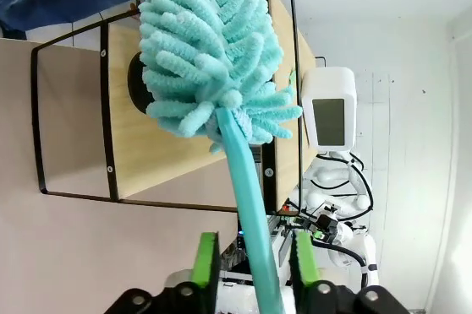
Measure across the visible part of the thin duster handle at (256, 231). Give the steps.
Physical span ~ 1.1 cm
Endpoints: (243, 234), (267, 229)
Span in the image = sqrt((267 - 243)**2 + (234 - 229)**2) = 25 px
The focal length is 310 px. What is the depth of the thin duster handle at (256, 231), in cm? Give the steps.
Depth = focal length * physical span / span in the image = 310 * 1.1 / 25 = 13.6 cm
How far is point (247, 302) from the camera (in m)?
0.97
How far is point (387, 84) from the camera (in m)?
3.15
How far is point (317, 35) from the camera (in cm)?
333.0
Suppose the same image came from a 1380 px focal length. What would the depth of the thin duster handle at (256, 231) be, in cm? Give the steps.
Depth = focal length * physical span / span in the image = 1380 * 1.1 / 25 = 60.7 cm
